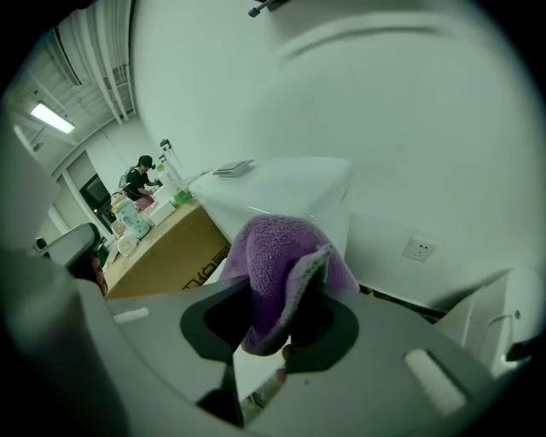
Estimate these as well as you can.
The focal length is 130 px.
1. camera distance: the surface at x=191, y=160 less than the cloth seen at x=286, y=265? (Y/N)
N
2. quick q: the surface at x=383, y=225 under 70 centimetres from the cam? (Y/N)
Y
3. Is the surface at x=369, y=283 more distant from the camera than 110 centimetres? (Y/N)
N
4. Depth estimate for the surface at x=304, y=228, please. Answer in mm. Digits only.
101
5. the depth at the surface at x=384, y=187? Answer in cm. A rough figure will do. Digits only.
23
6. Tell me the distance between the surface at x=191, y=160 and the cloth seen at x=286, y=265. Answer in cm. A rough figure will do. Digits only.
120
